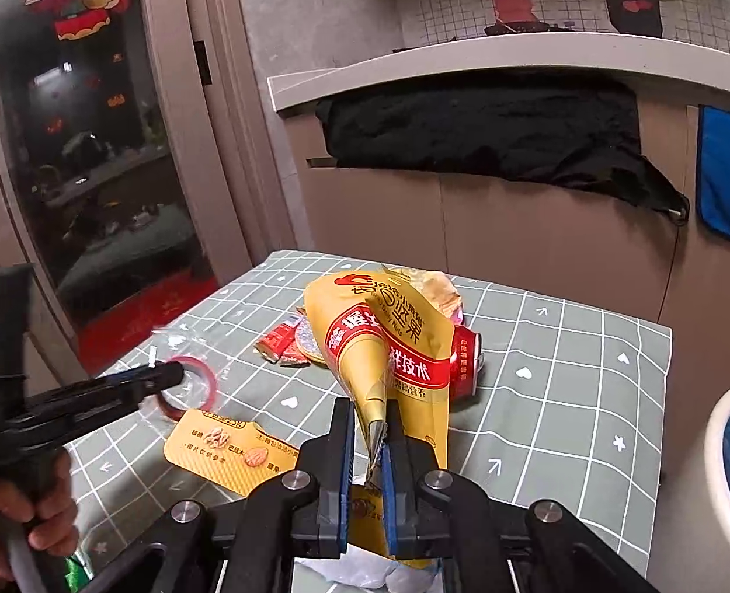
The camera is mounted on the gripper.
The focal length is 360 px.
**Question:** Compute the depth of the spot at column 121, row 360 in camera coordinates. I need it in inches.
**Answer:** The depth is 17.8 inches.

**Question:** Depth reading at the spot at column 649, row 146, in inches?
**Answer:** Depth: 13.4 inches.

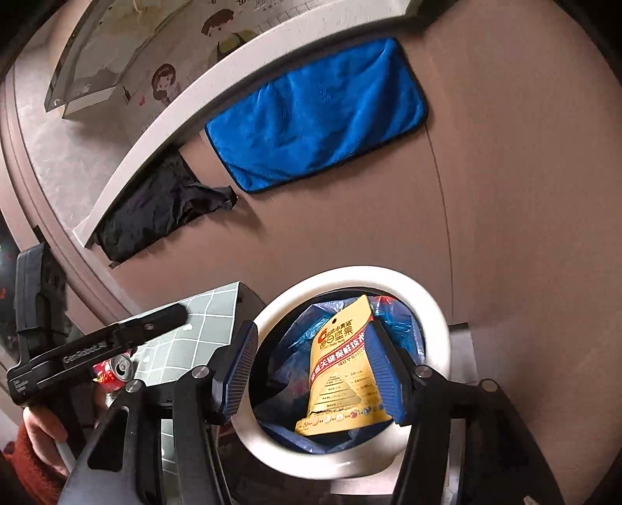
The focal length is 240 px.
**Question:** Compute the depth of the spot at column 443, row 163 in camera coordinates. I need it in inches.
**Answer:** The depth is 12.5 inches.

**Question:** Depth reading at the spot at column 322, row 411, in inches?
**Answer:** Depth: 7.4 inches.

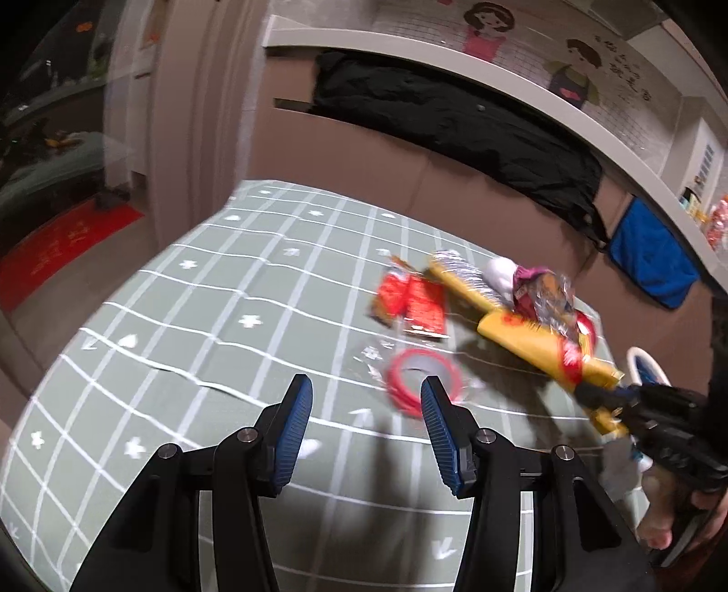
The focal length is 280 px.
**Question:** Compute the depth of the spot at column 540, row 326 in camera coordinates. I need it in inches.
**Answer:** The depth is 7.2 inches.

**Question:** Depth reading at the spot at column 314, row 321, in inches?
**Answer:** Depth: 8.5 inches.

